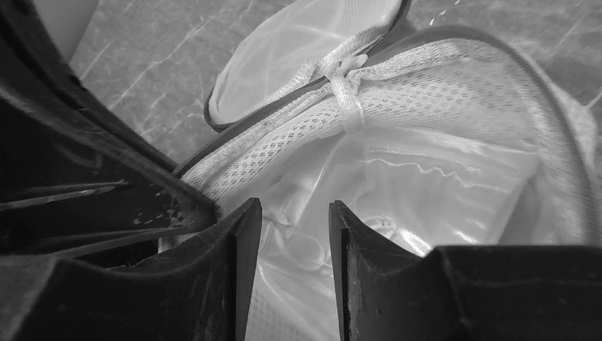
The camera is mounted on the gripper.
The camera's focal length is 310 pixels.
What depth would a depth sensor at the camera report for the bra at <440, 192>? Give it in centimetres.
17.2
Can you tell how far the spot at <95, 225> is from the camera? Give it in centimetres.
12.5
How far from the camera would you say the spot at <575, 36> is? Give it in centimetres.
18.3
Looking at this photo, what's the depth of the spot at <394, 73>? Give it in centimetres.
12.8
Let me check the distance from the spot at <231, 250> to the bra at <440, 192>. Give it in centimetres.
12.7
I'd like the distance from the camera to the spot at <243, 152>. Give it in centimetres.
13.9
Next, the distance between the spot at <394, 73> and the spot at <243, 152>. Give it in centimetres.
7.3
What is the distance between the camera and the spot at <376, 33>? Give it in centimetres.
14.8
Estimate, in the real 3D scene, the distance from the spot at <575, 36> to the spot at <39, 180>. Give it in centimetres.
28.4
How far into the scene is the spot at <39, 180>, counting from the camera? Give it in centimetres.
11.7
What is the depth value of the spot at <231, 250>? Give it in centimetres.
9.1
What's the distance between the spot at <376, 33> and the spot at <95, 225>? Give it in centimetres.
15.1
